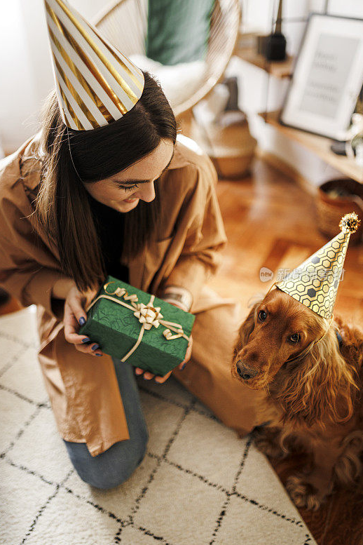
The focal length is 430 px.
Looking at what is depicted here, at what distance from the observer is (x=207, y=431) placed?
1.39m

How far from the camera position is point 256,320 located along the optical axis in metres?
0.87

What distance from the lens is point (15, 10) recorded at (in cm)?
261

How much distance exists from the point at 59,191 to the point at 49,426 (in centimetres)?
85

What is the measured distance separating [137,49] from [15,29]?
85cm

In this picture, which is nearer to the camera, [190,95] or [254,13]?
[190,95]

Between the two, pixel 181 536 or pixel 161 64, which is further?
pixel 161 64

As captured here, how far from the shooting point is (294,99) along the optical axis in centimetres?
207

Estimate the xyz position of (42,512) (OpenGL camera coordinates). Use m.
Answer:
(-0.39, -0.68, -1.22)

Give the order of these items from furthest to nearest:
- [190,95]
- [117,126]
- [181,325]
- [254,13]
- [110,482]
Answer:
[254,13], [190,95], [110,482], [181,325], [117,126]

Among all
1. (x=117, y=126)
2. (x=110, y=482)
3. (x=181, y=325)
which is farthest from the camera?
(x=110, y=482)

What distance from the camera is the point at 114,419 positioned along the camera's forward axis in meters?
1.20

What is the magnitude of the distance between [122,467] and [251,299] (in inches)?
24.6

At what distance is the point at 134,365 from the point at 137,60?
69.3 inches

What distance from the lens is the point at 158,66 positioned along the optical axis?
2.24m

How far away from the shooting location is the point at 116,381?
1.27 meters

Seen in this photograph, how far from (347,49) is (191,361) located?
1.45m

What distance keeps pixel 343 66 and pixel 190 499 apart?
177 cm

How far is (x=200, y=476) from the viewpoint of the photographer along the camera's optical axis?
1.29m

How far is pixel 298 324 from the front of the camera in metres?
0.77

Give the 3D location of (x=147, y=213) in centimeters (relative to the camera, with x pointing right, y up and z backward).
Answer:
(-9, 16, -115)

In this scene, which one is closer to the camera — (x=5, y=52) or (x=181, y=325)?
(x=181, y=325)

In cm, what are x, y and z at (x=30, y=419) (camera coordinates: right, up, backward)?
(-51, -49, -145)
